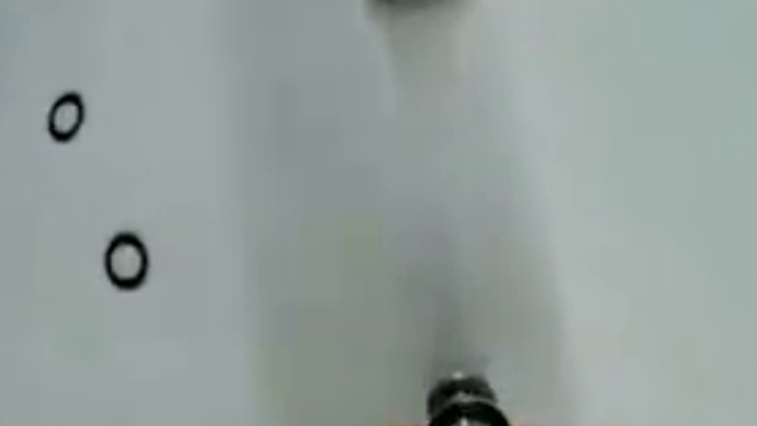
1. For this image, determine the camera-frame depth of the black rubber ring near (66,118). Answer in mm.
176 mm
